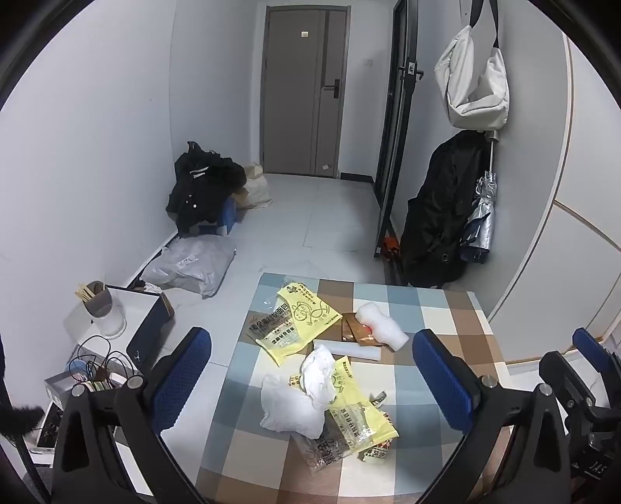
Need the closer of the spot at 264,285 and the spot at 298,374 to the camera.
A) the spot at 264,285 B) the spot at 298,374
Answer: B) the spot at 298,374
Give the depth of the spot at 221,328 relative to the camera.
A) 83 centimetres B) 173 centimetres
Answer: A) 83 centimetres
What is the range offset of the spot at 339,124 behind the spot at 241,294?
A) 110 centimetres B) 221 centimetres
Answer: A) 110 centimetres
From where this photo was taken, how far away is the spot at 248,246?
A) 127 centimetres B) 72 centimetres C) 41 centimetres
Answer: A) 127 centimetres
